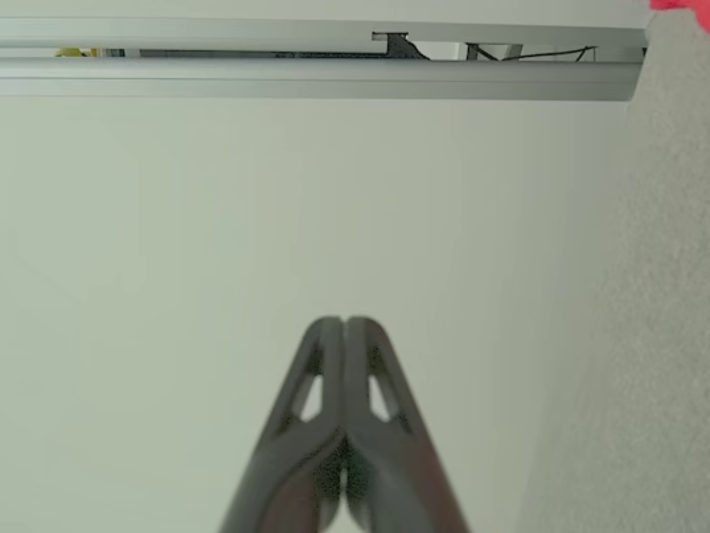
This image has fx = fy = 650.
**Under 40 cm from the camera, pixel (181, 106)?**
no

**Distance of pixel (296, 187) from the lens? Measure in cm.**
72.4 cm

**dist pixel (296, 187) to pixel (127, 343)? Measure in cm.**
32.8 cm

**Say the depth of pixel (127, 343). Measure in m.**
0.851 m

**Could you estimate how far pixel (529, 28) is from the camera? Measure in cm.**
63.3 cm

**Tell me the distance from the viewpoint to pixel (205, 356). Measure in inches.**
33.9 in

